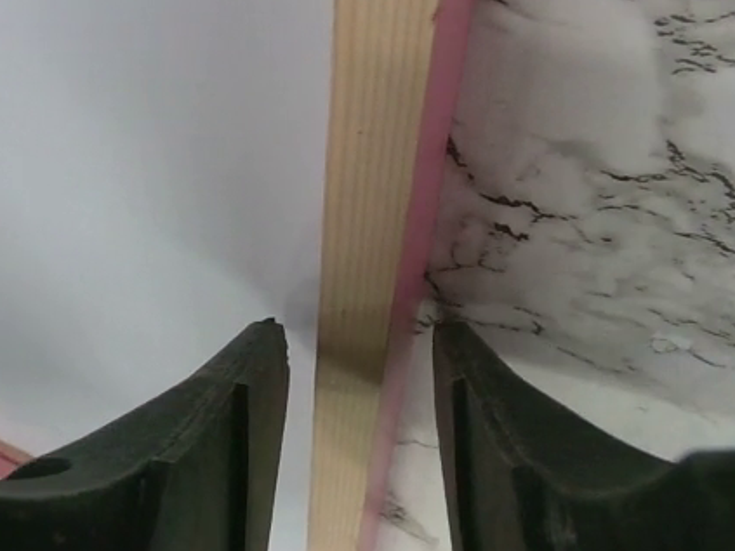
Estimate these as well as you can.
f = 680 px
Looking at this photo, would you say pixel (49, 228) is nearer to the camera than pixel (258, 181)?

No.

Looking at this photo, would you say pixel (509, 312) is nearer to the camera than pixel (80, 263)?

Yes.

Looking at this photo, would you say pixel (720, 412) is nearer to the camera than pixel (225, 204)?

Yes.

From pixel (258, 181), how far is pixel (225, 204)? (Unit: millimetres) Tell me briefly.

approx 13 mm

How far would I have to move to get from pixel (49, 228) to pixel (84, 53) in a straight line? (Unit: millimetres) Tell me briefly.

Approximately 63 mm.

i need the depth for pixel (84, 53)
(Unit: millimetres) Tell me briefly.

Roughly 145 mm.

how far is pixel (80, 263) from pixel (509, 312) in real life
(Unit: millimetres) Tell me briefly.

123 mm

